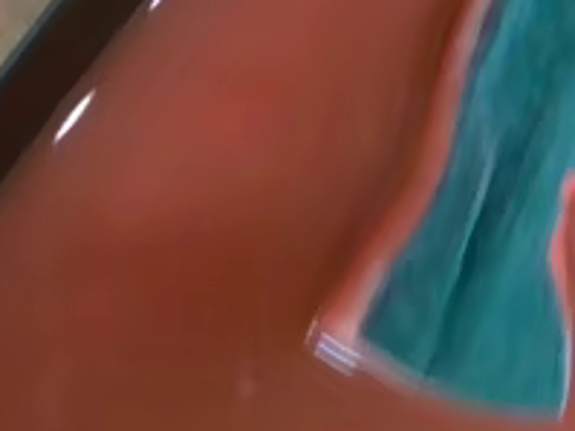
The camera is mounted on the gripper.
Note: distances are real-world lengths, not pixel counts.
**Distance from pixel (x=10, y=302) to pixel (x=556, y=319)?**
Roughly 11.4 centimeters in a straight line.

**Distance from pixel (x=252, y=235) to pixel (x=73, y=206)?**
Roughly 3.9 centimeters in a straight line.

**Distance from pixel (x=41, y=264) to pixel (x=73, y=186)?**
Roughly 1.8 centimeters in a straight line.

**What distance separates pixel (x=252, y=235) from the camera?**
Looks like 20.7 centimeters.

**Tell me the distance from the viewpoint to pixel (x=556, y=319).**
Maybe 18.5 centimeters.

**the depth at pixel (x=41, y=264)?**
Maybe 20.4 centimeters.

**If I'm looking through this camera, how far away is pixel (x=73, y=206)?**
Around 20.3 centimeters.

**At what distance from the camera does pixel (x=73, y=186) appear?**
20.2 centimeters.

